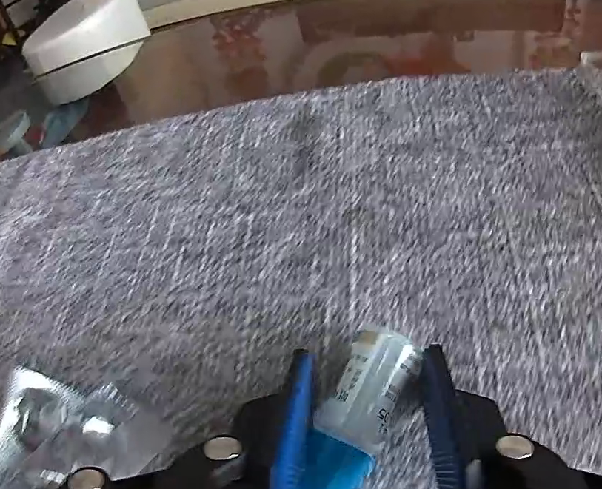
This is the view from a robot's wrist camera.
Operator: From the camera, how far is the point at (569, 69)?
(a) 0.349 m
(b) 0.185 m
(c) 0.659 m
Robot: b
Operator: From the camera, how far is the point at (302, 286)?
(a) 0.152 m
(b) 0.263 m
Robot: a
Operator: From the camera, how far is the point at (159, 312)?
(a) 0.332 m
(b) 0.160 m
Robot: b
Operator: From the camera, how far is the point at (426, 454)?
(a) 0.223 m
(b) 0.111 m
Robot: b
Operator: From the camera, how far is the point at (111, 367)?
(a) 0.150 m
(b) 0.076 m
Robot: a
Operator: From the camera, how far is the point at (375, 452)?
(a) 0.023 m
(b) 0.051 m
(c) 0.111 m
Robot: c
